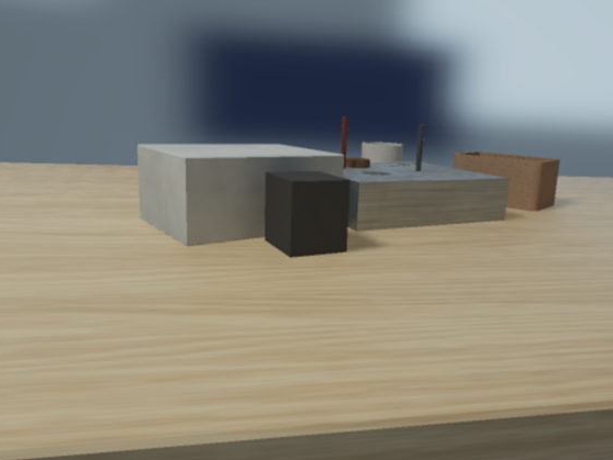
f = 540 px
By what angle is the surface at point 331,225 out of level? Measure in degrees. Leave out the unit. 90
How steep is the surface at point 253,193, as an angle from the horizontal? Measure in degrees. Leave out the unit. 90
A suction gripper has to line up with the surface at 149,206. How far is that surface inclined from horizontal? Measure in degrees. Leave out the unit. 90
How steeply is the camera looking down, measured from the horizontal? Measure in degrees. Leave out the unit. 13
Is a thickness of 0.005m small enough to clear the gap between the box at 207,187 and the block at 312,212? yes
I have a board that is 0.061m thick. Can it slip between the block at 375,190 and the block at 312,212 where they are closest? no
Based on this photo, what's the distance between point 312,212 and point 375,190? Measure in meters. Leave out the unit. 0.099
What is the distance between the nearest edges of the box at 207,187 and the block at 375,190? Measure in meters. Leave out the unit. 0.007
